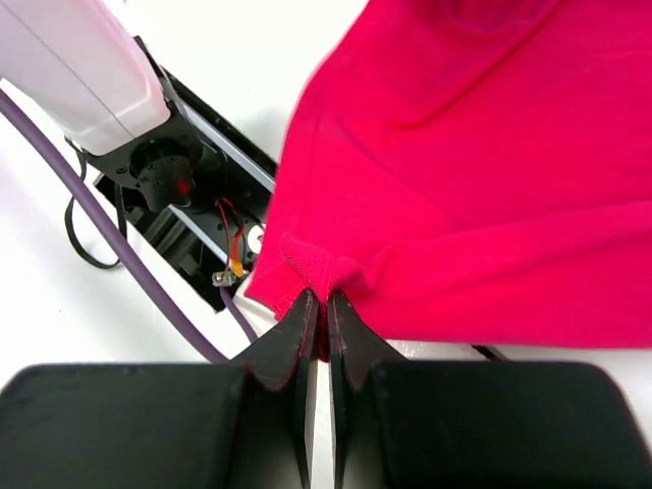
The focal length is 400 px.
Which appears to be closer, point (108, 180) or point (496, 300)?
point (496, 300)

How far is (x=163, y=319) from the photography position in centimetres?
37.7

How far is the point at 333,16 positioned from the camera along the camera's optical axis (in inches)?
14.39

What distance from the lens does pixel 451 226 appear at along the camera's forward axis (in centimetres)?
31.7

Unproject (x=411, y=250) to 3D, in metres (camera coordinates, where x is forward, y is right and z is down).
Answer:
(0.301, 0.066, 0.005)

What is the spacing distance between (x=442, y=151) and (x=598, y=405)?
32.4 centimetres

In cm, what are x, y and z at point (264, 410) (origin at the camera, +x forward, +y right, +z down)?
(5.2, -0.8, 2.2)

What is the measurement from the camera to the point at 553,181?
0.308 meters

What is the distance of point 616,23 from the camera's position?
304 millimetres

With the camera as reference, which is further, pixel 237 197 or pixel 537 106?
pixel 237 197

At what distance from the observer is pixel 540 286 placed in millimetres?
290

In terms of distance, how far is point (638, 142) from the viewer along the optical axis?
0.296 metres

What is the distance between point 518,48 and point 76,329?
1.573ft

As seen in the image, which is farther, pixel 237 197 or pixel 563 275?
pixel 237 197

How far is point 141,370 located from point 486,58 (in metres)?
0.362

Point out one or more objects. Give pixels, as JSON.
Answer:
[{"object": "purple cable", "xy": [102, 219]}]

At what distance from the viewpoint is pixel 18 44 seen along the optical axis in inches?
6.65

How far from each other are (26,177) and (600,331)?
0.559m
